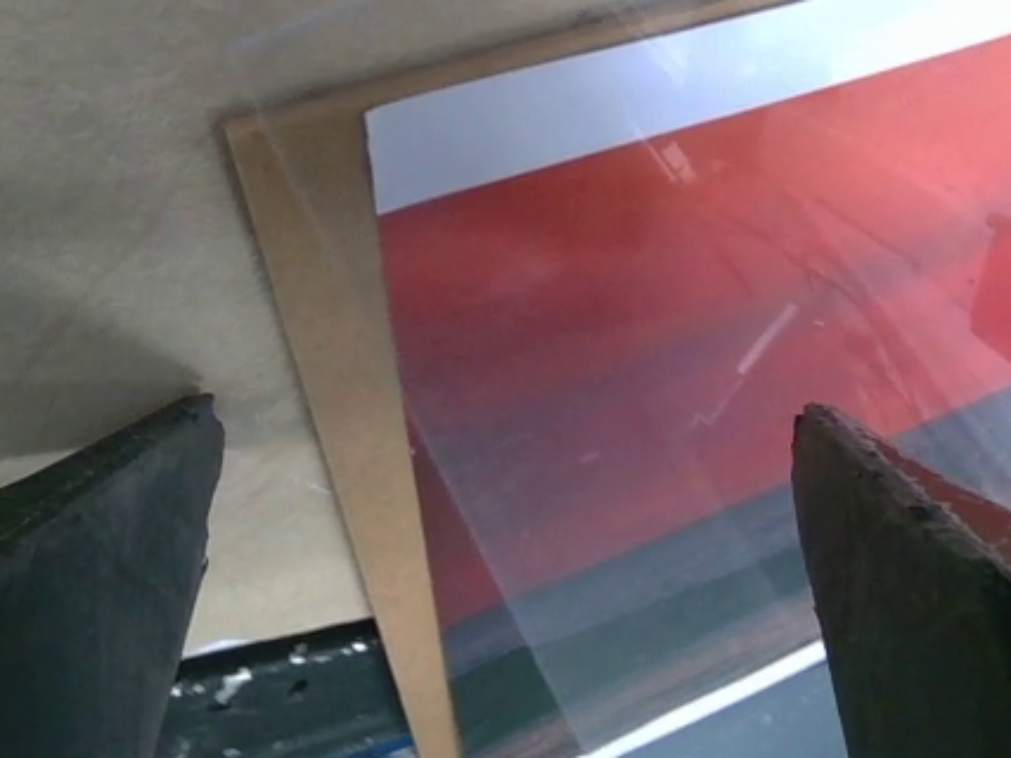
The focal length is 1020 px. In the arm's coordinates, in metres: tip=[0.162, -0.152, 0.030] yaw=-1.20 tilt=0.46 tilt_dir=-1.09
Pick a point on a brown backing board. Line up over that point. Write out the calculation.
Brown backing board: at (335, 361)
Spot straight below the gripper: (464, 342)
Error right in the image ≈ -0.019 m
Error up in the image ≈ 0.006 m
Image right, in the arm's axes = (cos(yaw), sin(yaw)) = (cos(-1.20), sin(-1.20)) = (0.362, -0.932)
Image up, in the arm's axes = (-sin(yaw), cos(yaw)) = (0.932, 0.362)
Move = error right × image right + error up × image up = -0.019 × (0.362, -0.932) + 0.006 × (0.932, 0.362) = (-0.001, 0.020) m
Goal = tip + move = (0.162, -0.152) + (-0.001, 0.020) = (0.161, -0.132) m
Length of the move = √((-0.001)² + 0.020²) = 0.02002 m
Lined up to begin with (within 0.02 m)? 0.02002 ≥ 0.02, so no
